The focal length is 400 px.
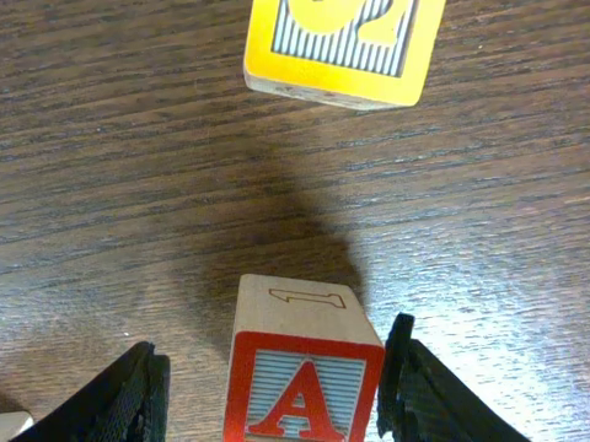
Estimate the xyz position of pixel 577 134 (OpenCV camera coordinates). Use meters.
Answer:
(0.068, -0.021, 0.104)

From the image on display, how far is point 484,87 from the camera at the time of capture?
0.099 metres

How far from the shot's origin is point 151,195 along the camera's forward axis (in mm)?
97

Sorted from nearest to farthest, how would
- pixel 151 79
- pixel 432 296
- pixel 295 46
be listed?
pixel 295 46, pixel 151 79, pixel 432 296

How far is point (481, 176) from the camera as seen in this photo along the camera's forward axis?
4.12 inches

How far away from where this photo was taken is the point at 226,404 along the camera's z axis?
80 millimetres

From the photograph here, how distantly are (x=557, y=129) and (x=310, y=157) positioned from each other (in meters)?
0.060

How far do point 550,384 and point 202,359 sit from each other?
0.100m

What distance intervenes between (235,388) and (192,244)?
0.038 meters

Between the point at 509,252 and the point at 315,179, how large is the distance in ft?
0.181

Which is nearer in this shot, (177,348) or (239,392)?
(239,392)

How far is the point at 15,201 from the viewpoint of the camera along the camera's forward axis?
94 millimetres

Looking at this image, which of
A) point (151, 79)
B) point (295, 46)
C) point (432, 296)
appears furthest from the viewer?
point (432, 296)

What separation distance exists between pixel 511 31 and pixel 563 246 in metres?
0.056

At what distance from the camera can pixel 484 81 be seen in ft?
0.324

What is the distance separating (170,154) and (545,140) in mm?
92

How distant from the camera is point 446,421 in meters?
0.069

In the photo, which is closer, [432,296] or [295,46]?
[295,46]

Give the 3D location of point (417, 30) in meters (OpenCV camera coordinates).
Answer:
(0.019, -0.030, 0.065)

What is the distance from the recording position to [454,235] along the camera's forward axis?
0.354 ft

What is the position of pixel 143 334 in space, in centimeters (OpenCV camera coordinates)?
(-4.2, 3.1, 10.6)

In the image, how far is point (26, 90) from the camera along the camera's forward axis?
0.088m

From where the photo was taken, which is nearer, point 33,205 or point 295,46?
point 295,46
